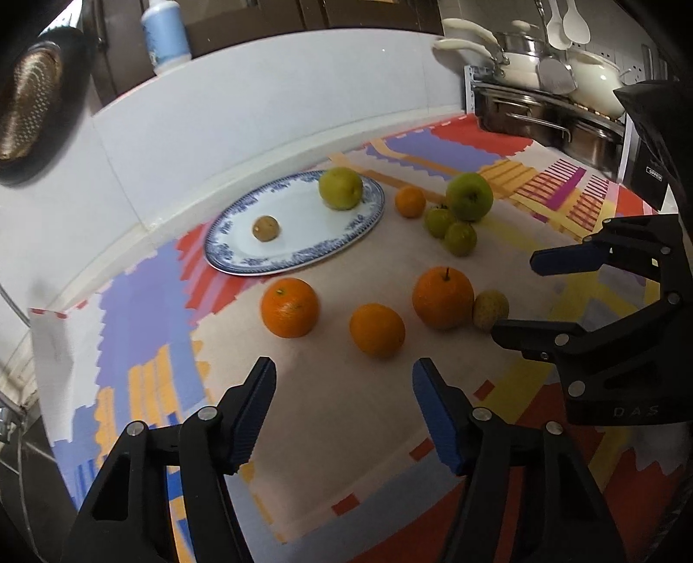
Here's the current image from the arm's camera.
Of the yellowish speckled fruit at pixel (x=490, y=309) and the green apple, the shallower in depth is the yellowish speckled fruit.
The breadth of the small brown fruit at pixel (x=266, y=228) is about 0.03 m.
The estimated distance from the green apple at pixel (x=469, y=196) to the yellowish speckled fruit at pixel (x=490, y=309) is 0.13 m.
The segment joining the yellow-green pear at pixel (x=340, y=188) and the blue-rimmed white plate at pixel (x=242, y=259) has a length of 0.13 m.
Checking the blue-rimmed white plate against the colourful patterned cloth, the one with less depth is the colourful patterned cloth.
